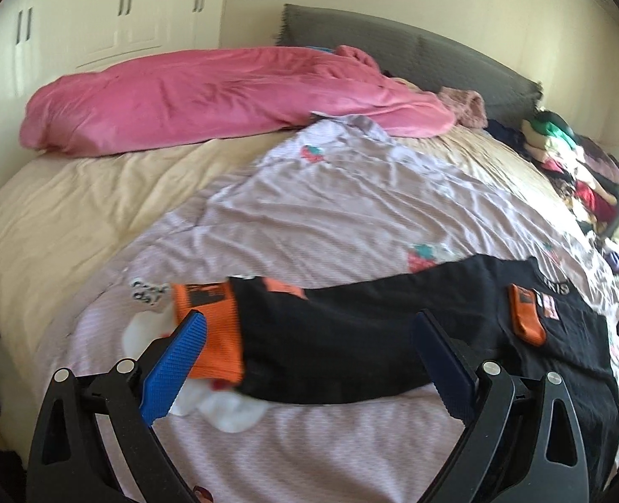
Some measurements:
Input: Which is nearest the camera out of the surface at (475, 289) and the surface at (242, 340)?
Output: the surface at (242, 340)
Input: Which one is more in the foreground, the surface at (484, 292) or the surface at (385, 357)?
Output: the surface at (385, 357)
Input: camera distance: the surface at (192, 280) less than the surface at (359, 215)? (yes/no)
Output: yes
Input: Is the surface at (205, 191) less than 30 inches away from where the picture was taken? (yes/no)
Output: yes
